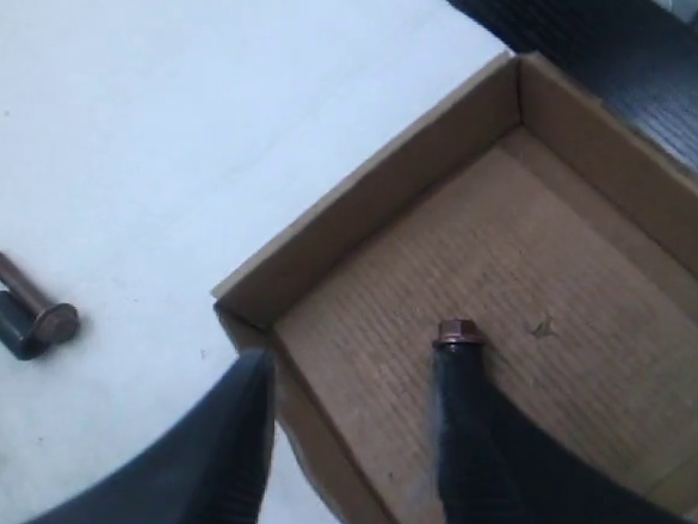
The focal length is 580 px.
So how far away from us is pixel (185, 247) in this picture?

0.291 m

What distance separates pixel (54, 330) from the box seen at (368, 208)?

0.158 m

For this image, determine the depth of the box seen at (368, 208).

0.247 m

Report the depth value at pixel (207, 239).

0.289 m

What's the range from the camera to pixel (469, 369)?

0.108 m

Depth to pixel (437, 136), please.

0.239 m

